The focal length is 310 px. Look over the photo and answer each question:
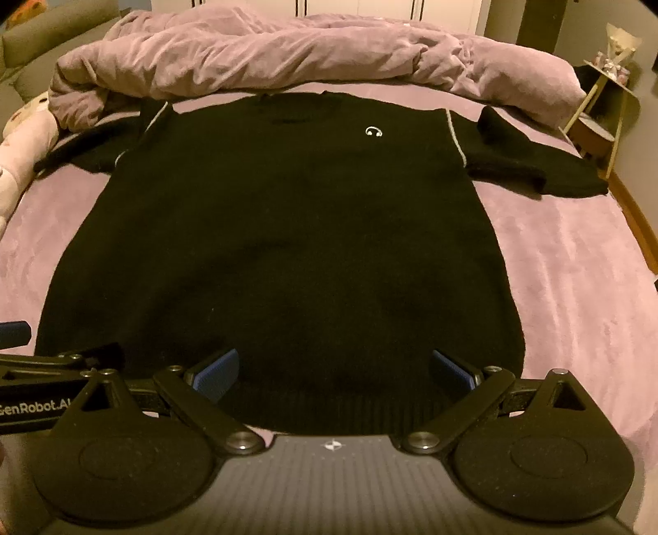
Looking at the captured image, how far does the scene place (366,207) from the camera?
0.35 metres

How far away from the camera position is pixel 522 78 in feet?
1.65

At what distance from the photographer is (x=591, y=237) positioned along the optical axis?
36.2 centimetres

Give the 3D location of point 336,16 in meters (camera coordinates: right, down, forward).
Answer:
(0.015, -1.200, 1.013)

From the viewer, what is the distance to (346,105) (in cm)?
52.0

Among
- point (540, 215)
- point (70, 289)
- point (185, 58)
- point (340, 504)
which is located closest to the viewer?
point (340, 504)

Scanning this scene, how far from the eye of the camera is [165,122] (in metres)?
0.48

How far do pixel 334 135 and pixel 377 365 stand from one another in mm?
368

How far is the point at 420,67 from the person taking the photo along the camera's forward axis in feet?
2.00

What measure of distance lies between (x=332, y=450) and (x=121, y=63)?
92.1 centimetres

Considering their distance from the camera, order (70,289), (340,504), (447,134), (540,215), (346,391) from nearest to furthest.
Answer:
(340,504)
(346,391)
(70,289)
(540,215)
(447,134)

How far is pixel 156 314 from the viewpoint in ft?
0.86

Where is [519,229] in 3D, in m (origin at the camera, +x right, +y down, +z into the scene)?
(0.254, -0.067, 0.357)

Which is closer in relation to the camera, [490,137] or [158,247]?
[158,247]

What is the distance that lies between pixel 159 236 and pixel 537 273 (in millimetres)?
459

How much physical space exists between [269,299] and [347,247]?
0.317 feet

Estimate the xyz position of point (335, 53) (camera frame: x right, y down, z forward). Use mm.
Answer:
(6, -533, 580)

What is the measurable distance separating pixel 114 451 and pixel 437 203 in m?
0.38

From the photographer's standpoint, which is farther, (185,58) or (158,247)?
(185,58)

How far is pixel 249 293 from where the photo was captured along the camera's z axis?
275mm

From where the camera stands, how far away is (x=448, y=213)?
0.35 metres

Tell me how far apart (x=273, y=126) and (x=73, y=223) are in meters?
0.38

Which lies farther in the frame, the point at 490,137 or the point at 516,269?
the point at 490,137
